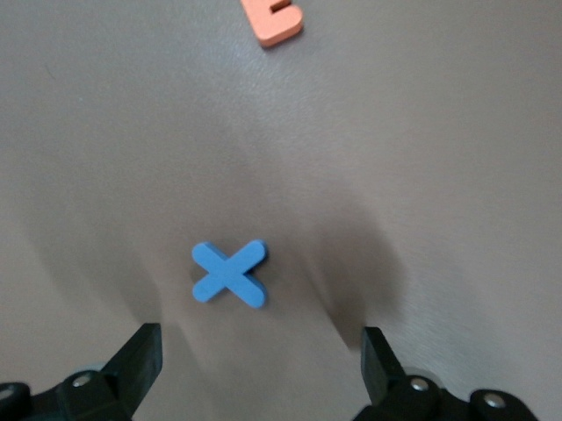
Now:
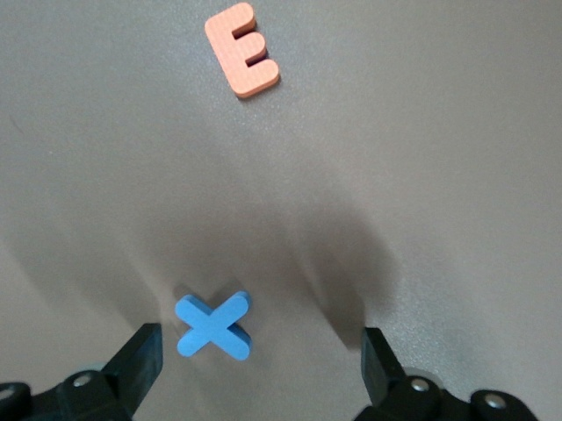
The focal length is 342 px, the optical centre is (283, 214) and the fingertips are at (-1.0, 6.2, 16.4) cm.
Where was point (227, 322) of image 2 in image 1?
[243, 267]
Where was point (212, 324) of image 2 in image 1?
[227, 269]
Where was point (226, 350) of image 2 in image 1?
[241, 296]
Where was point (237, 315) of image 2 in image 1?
[253, 260]
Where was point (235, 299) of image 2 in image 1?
[252, 246]
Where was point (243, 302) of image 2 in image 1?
[260, 248]
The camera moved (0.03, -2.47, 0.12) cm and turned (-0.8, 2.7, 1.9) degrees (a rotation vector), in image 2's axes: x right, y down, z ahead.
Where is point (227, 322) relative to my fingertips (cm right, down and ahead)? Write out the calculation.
Same point in image 1: (243, 267)
Lens distortion: small
With the camera's turn undone = (243, 267) rotated by (0.8, -2.7, -1.9) degrees = (228, 264)
Parallax in y = 264 - 322 = -58 px
Pixels from centre = 264 - 214 = 50 px
Depth = (focal length * move down - pixels from centre * move ahead) / parallax = (342 * (-2.47) - 50 * 0.12) / (-58) = (-844.74 - 6) / (-58) = -850.74 / (-58) = 14.7 cm
Right of the camera = (x - centre x) * depth / focal length = (227 - 283) * 14.7 / 342 = -2.4 cm
Down from the camera = (y - centre y) * depth / focal length = (322 - 214) * 14.7 / 342 = 4.6 cm
From the fingertips = (right, down, depth) - fingertips = (-2.4, 4.6, 14.7) - (-1.0, 6.2, 16.4) = (-1.4, -1.6, -1.7) cm
Would closing now pinch that exact spot? maybe
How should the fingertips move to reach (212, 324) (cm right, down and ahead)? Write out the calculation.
Same point in image 1: (227, 269)
Lens distortion: small
With the camera's turn undone = (227, 269) rotated by (0.8, -2.7, -1.9) degrees = (212, 267)
Parallax in y = 267 - 324 = -57 px
Pixels from centre = 267 - 214 = 53 px
Depth = (focal length * move down - pixels from centre * move ahead) / parallax = (342 * (-2.47) - 53 * 0.12) / (-57) = (-844.74 - 6.36) / (-57) = -851.1 / (-57) = 14.9 cm
Right of the camera = (x - centre x) * depth / focal length = (212 - 283) * 14.9 / 342 = -3.1 cm
Down from the camera = (y - centre y) * depth / focal length = (324 - 214) * 14.9 / 342 = 4.8 cm
From the fingertips = (right, down, depth) - fingertips = (-3.1, 4.8, 14.9) - (-1.0, 6.2, 16.4) = (-2.1, -1.4, -1.5) cm
Would closing now pinch that exact spot? maybe
